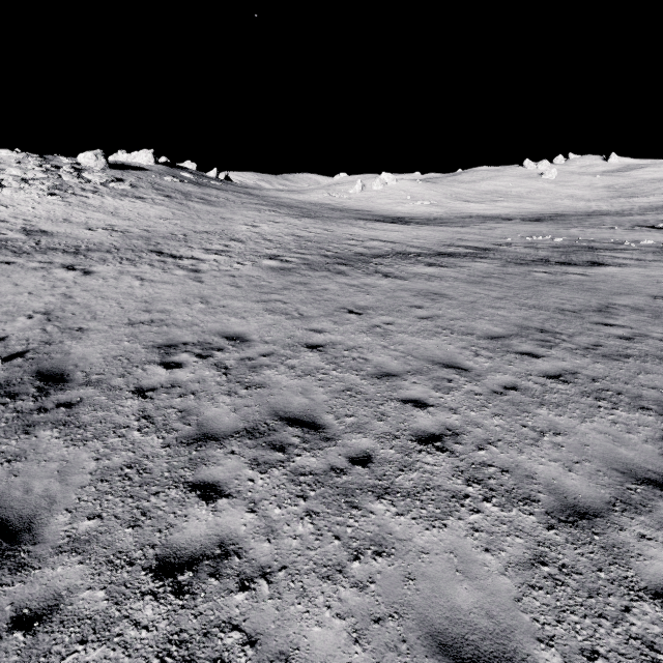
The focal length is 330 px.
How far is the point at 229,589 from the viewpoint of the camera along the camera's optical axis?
365 cm

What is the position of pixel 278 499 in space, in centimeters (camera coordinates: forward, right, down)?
(470, -76, 238)

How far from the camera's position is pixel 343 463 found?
5312 mm

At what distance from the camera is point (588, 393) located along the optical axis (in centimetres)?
719

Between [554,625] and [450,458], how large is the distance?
226cm

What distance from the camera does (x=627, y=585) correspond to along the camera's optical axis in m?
3.75

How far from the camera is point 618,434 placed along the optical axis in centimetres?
602

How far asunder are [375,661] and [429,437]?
10.8 ft

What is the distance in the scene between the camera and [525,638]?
331 cm

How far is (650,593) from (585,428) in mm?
2949

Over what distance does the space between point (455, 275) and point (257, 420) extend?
513 inches

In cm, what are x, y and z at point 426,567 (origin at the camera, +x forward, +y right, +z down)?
(391, 112, 278)

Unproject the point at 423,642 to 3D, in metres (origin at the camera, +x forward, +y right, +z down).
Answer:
(3.27, 0.90, 3.07)

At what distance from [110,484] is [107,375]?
3.48m

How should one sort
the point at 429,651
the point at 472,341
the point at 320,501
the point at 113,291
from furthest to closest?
the point at 113,291 > the point at 472,341 > the point at 320,501 > the point at 429,651

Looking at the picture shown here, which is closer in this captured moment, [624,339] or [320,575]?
[320,575]

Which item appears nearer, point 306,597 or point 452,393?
point 306,597

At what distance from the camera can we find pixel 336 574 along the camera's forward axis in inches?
150

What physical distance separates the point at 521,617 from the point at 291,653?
239 centimetres

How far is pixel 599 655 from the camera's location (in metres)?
3.20

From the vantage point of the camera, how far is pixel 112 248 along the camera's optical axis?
19.3 metres

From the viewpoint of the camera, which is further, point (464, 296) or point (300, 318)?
point (464, 296)

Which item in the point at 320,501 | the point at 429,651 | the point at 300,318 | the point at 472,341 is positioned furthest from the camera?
the point at 300,318
